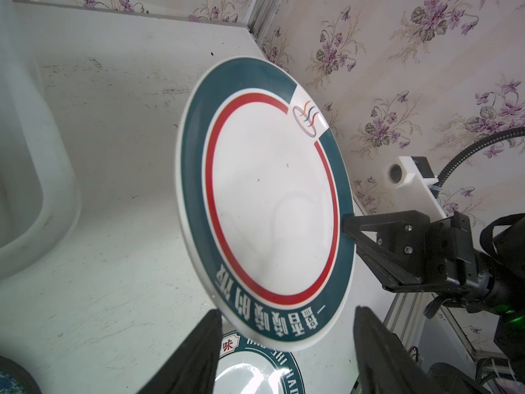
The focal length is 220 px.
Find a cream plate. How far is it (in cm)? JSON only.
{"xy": [263, 186], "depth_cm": 15.5}
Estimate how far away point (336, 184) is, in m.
0.22
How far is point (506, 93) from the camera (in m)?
0.38
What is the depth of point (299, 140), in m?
0.19
